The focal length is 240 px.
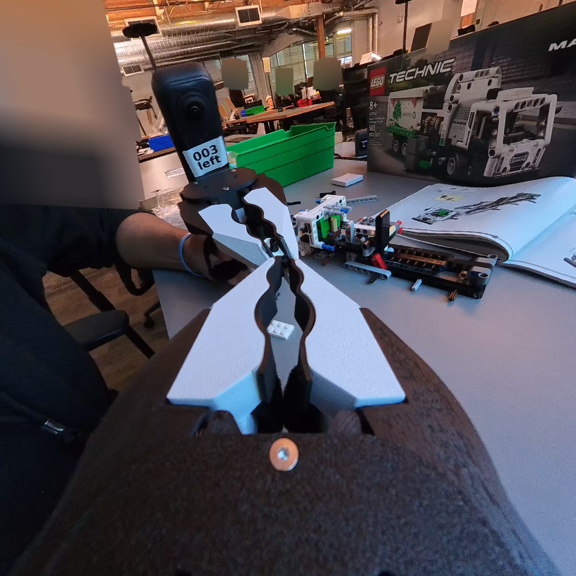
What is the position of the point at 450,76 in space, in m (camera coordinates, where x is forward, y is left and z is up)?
(0.356, -0.239, 0.312)

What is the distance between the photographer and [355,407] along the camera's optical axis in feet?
0.206

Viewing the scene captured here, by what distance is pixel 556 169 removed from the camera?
0.994 ft

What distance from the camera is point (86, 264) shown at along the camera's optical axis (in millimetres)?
381

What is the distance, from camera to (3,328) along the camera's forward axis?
0.202m

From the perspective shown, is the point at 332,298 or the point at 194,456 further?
the point at 332,298

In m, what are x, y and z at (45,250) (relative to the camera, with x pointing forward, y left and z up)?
(0.309, 0.310, 0.048)

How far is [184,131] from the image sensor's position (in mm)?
202

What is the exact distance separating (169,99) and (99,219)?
271mm

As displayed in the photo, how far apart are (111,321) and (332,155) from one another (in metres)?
0.630

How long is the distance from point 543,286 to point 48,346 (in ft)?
1.512

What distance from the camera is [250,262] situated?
165 millimetres

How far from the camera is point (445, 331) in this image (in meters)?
0.199

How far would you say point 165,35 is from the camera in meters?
4.855

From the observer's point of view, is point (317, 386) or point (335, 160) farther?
point (335, 160)

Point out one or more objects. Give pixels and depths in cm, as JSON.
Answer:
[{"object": "green bin", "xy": [286, 152], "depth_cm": 56.8}, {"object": "white plate", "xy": [280, 329], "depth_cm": 23.4}, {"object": "partly built truck chassis", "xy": [396, 249], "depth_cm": 27.2}, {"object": "open instruction booklet", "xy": [486, 215], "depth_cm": 27.8}]

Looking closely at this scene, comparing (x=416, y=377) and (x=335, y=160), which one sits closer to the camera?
(x=416, y=377)

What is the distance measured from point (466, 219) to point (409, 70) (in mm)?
303
